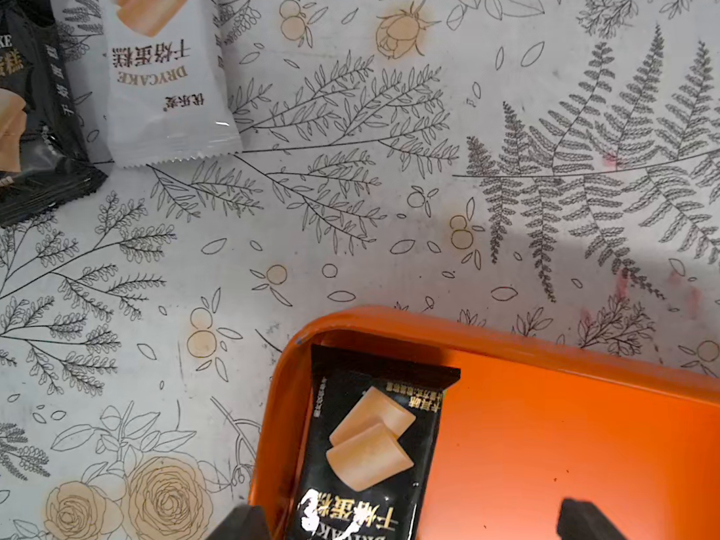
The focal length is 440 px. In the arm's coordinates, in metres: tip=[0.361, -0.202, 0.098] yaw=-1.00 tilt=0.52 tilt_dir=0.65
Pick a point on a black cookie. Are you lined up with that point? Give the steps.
Black cookie: pixel (367, 462)
Where the gripper would land: (413, 437)
Error right in the picture ≈ -0.016 m
Error up in the picture ≈ -0.008 m
Picture right, in the arm's axes = (cos(yaw), sin(yaw)) = (cos(-1.00), sin(-1.00)) = (0.540, -0.841)
Picture up, in the arm's axes = (-sin(yaw), cos(yaw)) = (0.841, 0.540)
Move = error right × picture right + error up × picture up = -0.016 × (0.540, -0.841) + (-0.008) × (0.841, 0.540) = (-0.015, 0.009) m
Goal = tip + move = (0.361, -0.202) + (-0.015, 0.009) = (0.346, -0.193) m
Length of the move = √((-0.015)² + 0.009²) = 0.017 m
Lined up (within 0.02 m)? 0.017 < 0.02, so yes
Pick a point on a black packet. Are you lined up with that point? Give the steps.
Black packet: pixel (14, 100)
Where the gripper would land: (413, 437)
Error right in the picture ≈ -0.160 m
Error up in the picture ≈ 0.118 m
Picture right, in the arm's axes = (cos(yaw), sin(yaw)) = (cos(-1.00), sin(-1.00)) = (0.540, -0.841)
Picture up, in the arm's axes = (-sin(yaw), cos(yaw)) = (0.841, 0.540)
Move = error right × picture right + error up × picture up = -0.160 × (0.540, -0.841) + 0.118 × (0.841, 0.540) = (0.013, 0.198) m
Goal = tip + move = (0.361, -0.202) + (0.013, 0.198) = (0.374, -0.004) m
Length of the move = √(0.013² + 0.198²) = 0.198 m
Lined up (within 0.02 m)? 0.198 ≥ 0.02, so no
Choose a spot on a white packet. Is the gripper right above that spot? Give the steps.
White packet: pixel (163, 46)
Where the gripper would land: (413, 437)
Error right in the picture ≈ -0.099 m
Error up in the picture ≈ 0.136 m
Picture right, in the arm's axes = (cos(yaw), sin(yaw)) = (cos(-1.00), sin(-1.00)) = (0.540, -0.841)
Picture up, in the arm's axes = (-sin(yaw), cos(yaw)) = (0.841, 0.540)
Move = error right × picture right + error up × picture up = -0.099 × (0.540, -0.841) + 0.136 × (0.841, 0.540) = (0.061, 0.157) m
Goal = tip + move = (0.361, -0.202) + (0.061, 0.157) = (0.422, -0.045) m
Length of the move = √(0.061² + 0.157²) = 0.168 m
Lined up (within 0.02 m)? 0.168 ≥ 0.02, so no
